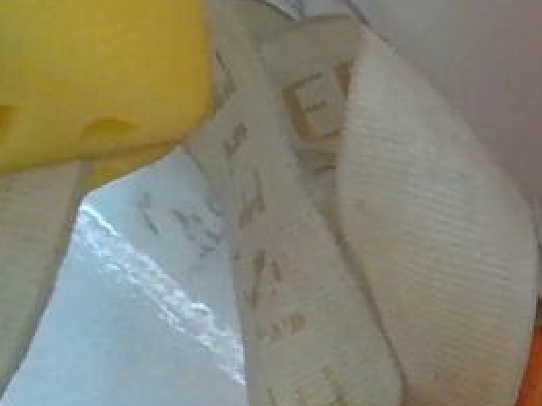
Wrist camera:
Prompt: What distance is pixel (281, 79) from the camera at? Use metres.
Response: 0.099 m

Prompt: State how much farther from the camera pixel (62, 285) is than pixel (306, 213). Use metres.
Response: 0.053 m

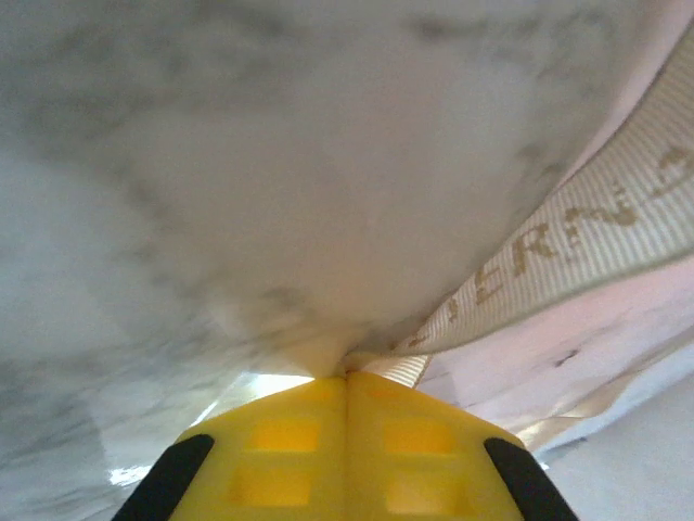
Prompt: What distance is the ribbon at (564, 240) from the camera at? Use metres.
Response: 0.073 m

